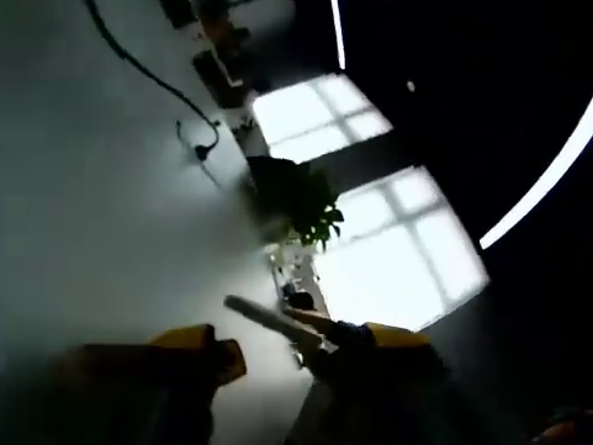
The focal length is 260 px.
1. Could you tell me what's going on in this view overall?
This is a dim, tilted and rather blurry indoor view, with a pale surface filling the left side and bright windows beyond it. A leafy green plant stands out against the glass, and a dark cable runs across the pale surface. Yellow and black gripper parts show near the bottom, next to what looks like a hand by a slim grey object.
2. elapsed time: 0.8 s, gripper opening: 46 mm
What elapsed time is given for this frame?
The elapsed time given is 0.8 s.
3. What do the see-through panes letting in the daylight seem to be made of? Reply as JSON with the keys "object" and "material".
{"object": "window panes", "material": "glass"}
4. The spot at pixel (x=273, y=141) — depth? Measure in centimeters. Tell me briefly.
Approximately 364cm.
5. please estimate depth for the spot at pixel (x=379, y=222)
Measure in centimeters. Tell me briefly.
Around 293cm.
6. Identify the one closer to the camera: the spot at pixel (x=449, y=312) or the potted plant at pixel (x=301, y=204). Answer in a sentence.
The nearer one is the potted plant at pixel (x=301, y=204).
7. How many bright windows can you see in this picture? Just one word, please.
Two
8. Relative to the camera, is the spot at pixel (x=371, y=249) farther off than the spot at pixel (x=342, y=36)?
no
